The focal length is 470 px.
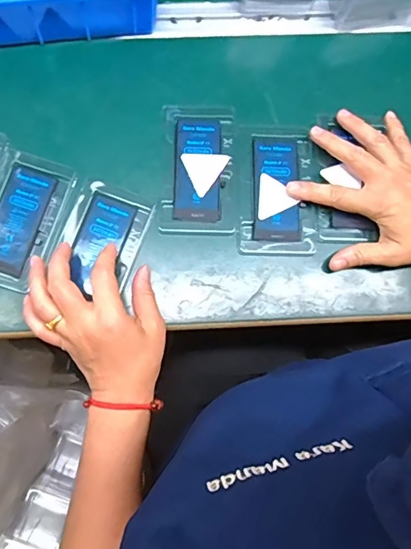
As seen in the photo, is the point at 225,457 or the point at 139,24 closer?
the point at 225,457

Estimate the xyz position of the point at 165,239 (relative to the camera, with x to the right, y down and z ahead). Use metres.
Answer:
(-0.040, -0.033, 0.442)

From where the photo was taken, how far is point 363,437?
0.804 ft

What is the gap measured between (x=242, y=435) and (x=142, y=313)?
6.55 inches

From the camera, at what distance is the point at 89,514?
0.356 meters

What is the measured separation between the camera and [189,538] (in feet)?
0.682

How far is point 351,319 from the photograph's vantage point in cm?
45.0

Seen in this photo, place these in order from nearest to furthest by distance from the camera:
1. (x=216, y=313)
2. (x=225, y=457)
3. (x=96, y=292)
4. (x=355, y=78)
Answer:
(x=225, y=457) < (x=96, y=292) < (x=216, y=313) < (x=355, y=78)

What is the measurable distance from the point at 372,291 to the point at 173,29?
33.7 cm

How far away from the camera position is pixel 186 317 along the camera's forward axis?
435 millimetres

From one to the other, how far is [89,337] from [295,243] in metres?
0.210

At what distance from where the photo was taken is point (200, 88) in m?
0.467

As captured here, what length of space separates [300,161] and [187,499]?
1.097ft

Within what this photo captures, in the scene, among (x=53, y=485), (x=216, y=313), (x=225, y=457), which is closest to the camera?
(x=225, y=457)

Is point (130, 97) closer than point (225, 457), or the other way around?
point (225, 457)

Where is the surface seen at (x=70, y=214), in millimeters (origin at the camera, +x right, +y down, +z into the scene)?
(-129, -57, 433)

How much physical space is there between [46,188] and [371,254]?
1.010ft

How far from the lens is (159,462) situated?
0.513m

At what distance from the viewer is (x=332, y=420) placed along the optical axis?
0.870ft

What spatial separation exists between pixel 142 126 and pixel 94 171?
0.066 m

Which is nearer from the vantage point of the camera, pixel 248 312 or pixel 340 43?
pixel 248 312

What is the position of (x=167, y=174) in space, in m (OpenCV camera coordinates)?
(-0.038, -0.097, 0.448)

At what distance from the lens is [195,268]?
44.5cm
